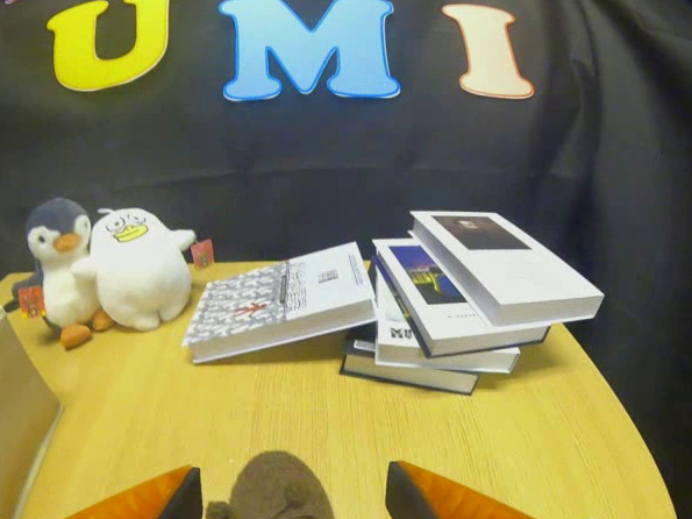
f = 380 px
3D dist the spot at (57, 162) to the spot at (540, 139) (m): 1.072
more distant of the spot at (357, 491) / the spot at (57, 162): spot at (57, 162)
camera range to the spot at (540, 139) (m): 0.760
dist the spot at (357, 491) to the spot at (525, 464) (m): 0.175
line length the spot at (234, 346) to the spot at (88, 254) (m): 0.277
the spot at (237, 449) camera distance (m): 0.320
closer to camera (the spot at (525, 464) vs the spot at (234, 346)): spot at (525, 464)
